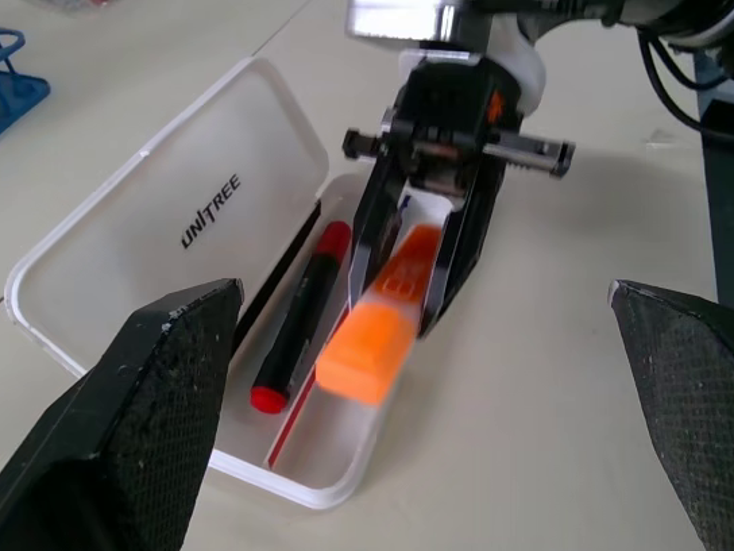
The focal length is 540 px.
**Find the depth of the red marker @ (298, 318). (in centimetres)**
Around 27.7 centimetres.

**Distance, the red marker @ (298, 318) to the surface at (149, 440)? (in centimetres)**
About 21.2 centimetres, straight-line.

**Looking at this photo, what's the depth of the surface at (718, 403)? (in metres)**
Depth: 0.070 metres.

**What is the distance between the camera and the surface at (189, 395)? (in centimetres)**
Approximately 7.6 centimetres.

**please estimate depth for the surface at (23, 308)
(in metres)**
I'd estimate 0.196 metres.

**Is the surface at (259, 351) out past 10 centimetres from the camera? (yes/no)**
yes

